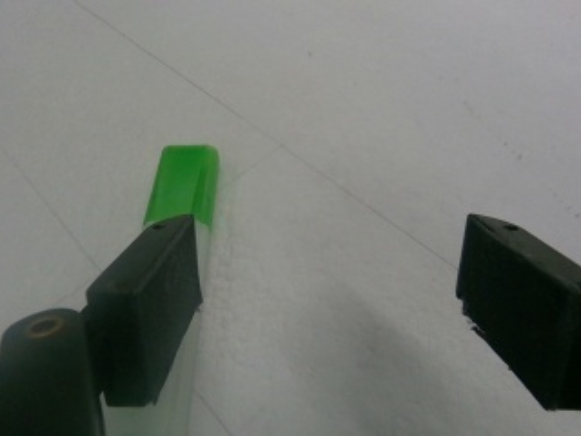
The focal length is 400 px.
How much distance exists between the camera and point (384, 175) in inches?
6.84

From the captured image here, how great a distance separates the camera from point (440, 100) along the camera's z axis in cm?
20.3

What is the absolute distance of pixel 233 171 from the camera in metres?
0.176

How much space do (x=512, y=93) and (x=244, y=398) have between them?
0.653 ft

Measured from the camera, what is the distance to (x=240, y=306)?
13.9 centimetres

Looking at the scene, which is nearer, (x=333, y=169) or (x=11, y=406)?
(x=11, y=406)

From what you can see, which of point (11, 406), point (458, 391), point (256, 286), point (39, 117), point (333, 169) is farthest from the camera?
point (39, 117)

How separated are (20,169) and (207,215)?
95 mm

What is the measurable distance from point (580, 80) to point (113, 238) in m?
0.250

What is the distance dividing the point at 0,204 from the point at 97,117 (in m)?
0.060

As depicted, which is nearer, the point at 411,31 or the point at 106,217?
the point at 106,217

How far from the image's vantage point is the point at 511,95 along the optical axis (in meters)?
0.206

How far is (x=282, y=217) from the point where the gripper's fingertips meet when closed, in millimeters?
51

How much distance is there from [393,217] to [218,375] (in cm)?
8.9

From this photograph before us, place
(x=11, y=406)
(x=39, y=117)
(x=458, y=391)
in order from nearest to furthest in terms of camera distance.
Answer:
1. (x=11, y=406)
2. (x=458, y=391)
3. (x=39, y=117)

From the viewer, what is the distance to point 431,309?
0.138 meters

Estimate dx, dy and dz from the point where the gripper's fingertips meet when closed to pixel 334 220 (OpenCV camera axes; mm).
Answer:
(8, -5, 48)

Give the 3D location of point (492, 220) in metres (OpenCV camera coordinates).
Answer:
(0.047, 0.001, 0.091)

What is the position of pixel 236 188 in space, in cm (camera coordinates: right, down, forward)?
(-2.3, -1.3, 17.0)

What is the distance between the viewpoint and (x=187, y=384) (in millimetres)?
121

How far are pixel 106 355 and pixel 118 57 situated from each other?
0.208 m

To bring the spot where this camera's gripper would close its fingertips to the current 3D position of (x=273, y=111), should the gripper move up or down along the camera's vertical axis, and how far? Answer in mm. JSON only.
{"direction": "up", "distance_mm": 60}

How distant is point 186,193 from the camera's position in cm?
15.0

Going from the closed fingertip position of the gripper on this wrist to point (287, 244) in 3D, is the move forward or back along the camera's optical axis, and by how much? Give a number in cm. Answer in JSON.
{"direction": "forward", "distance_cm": 4.2}

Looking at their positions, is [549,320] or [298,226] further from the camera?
[298,226]

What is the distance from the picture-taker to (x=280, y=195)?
0.551 ft

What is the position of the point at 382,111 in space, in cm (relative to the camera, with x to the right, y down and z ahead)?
(4.6, -5.3, 19.8)
